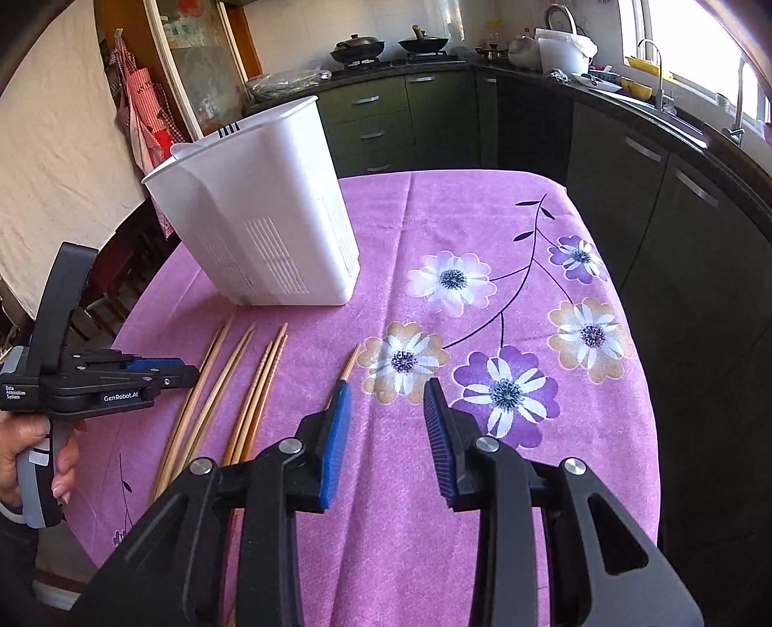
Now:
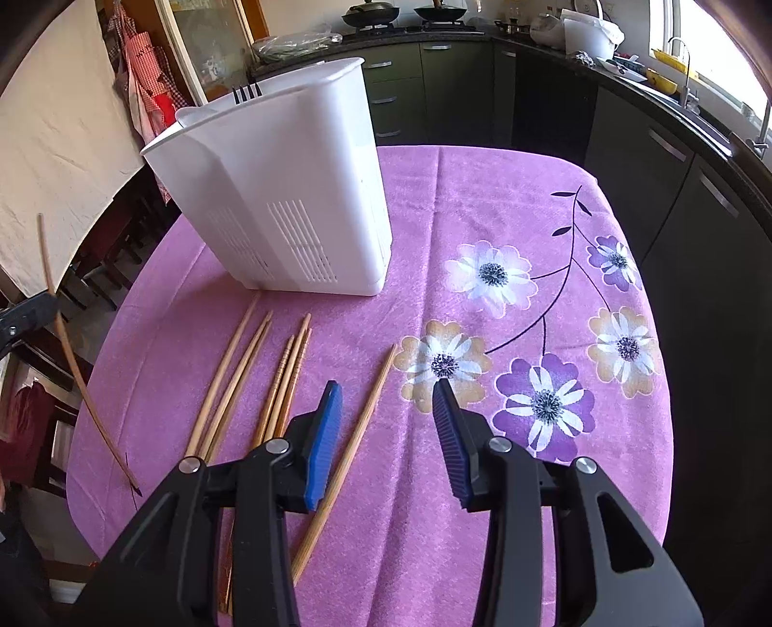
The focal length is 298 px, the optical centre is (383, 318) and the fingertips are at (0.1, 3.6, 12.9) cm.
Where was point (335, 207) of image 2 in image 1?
[298, 223]
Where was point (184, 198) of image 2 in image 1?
[178, 221]
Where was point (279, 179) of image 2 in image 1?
[253, 202]
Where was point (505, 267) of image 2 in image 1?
[465, 272]
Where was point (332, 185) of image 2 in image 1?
[294, 204]
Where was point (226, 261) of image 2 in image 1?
[216, 279]
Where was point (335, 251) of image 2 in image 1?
[302, 264]
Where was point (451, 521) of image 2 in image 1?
[411, 507]
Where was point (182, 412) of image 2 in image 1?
[172, 414]
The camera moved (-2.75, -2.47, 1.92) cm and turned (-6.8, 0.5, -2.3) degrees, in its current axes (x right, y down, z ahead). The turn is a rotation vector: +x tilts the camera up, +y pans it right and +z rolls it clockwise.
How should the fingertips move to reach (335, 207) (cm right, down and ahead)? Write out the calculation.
In image 1: (298, 223)
Lens distortion: too large to triangulate
Estimated depth ≈ 14.8 cm
Right of the camera ≈ -2.6 cm
Down from the camera ≈ -5.9 cm
Offset = (right, down, depth) - fingertips = (-2.6, -5.9, 14.8) - (0.1, 3.6, 12.9) = (-2.7, -9.5, 1.9) cm
If I closed now, would that point be between the fingertips? no
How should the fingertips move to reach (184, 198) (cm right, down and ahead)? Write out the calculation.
In image 1: (178, 221)
Lens distortion: large, but it has little effect on this depth
With the camera's turn undone = (178, 221) rotated by (6.8, -0.5, 2.3) degrees = (169, 170)
Parallax in y = 170 - 198 = -28 px
Pixels from centre = 170 - 318 = -148 px
Depth = (focal length × move down - pixels from centre × move ahead) / parallax = (298 × (-2.47) - (-148) × 1.92) / (-28) = (-736.06 - (-284.16)) / (-28) = -451.9 / (-28) = 16.1 cm
Right of the camera ≈ -13.9 cm
Down from the camera ≈ -8.4 cm
Offset = (right, down, depth) - fingertips = (-13.9, -8.4, 16.1) - (0.1, 3.6, 12.9) = (-14.0, -12.0, 3.2) cm
If I closed now, would that point be between the fingertips? no
